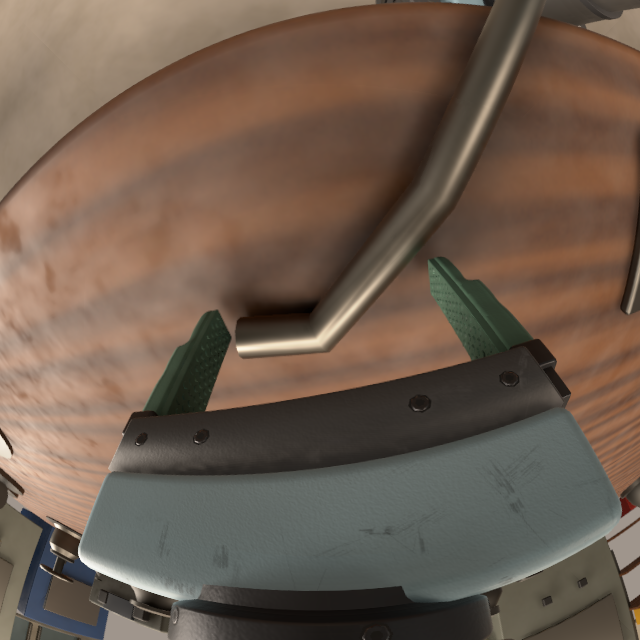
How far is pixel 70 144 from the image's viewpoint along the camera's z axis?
0.108 metres

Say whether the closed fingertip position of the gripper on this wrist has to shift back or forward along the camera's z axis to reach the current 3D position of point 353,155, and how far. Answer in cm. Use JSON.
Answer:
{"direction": "back", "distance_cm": 2.8}

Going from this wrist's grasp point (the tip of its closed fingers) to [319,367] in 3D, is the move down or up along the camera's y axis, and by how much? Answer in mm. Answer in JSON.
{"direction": "down", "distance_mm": 41}

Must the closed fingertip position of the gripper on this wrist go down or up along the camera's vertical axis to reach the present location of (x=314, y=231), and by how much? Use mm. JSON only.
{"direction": "up", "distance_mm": 34}

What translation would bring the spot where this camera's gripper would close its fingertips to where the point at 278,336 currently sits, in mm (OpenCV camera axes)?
(-23, 19, 1)

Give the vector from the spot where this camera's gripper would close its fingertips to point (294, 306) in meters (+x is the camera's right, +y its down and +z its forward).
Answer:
(-0.016, 0.003, 0.016)

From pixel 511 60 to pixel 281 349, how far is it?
182mm

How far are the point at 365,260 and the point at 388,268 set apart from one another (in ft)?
0.036

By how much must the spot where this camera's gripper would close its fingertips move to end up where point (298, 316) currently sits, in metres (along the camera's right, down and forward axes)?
(-0.013, 0.008, 0.008)

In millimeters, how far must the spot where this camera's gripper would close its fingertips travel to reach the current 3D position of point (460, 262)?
80

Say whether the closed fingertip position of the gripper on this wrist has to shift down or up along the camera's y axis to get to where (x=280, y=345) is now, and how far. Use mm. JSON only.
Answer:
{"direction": "down", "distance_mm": 23}

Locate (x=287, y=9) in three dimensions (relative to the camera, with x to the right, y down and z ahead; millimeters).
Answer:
(-100, -956, 566)

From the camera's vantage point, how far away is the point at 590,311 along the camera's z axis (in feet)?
0.560

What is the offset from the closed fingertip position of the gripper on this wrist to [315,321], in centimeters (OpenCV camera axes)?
(-0.4, 1.1, 0.0)

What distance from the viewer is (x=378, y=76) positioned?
0.336 ft

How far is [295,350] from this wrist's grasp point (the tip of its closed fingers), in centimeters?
3.0

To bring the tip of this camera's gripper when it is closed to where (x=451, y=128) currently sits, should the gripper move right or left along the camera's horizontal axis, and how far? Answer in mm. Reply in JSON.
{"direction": "right", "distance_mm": 53}

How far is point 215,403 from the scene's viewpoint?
21.4cm

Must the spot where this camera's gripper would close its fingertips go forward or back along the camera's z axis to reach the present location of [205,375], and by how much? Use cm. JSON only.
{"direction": "back", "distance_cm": 2.5}
